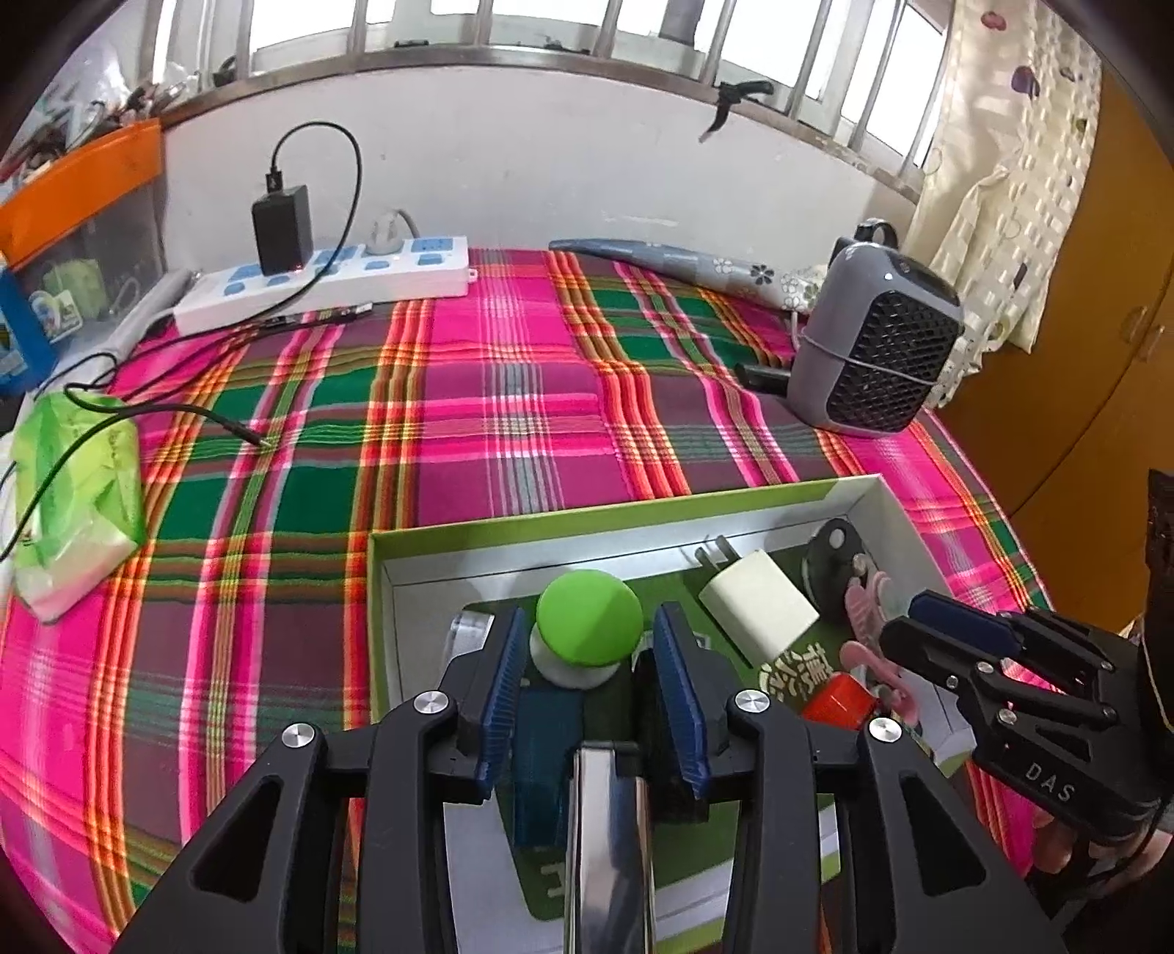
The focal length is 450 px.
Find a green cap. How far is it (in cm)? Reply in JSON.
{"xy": [588, 614], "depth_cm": 13.5}
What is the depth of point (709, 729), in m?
0.072
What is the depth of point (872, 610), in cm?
16.2
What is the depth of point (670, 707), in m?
0.090
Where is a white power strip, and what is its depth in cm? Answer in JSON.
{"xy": [430, 266], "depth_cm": 28.5}
